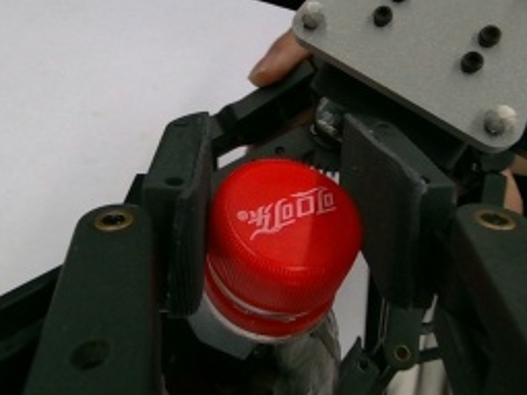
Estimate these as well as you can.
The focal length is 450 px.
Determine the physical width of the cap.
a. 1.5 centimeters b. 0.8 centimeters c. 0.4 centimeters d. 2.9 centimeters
d

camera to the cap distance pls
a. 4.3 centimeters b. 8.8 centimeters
b

